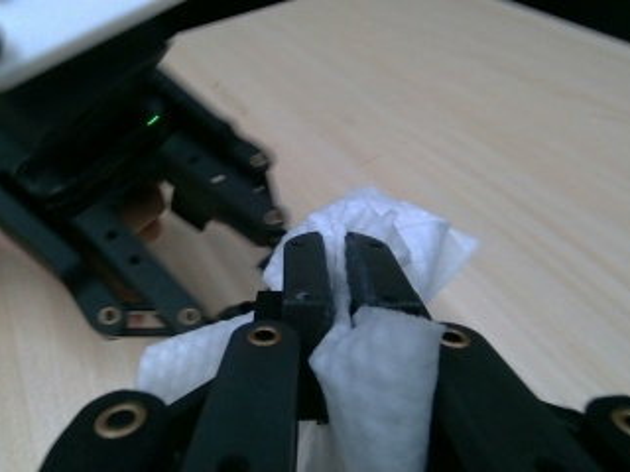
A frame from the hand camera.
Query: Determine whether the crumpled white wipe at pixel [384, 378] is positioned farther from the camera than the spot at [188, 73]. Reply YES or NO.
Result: NO
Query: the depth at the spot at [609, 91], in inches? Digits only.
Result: 13
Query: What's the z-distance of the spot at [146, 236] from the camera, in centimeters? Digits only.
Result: 18
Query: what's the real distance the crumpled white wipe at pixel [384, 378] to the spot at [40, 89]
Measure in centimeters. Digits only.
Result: 10
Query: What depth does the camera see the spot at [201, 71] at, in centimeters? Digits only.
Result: 36
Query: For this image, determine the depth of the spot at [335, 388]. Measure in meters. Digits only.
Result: 0.06
